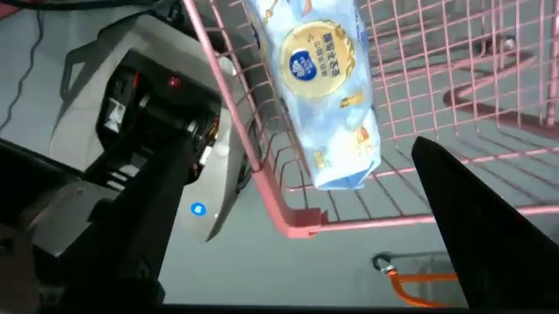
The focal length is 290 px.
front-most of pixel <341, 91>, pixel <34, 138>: pixel <341, 91>
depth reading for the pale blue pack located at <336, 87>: 227 millimetres
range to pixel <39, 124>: 1166 millimetres
